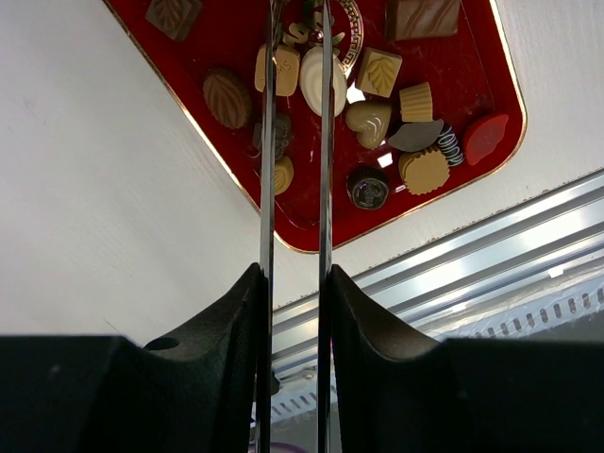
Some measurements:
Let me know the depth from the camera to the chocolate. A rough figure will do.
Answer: 9 inches.
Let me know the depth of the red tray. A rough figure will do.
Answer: 8 inches.
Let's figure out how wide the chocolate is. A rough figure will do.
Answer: 1 inch.
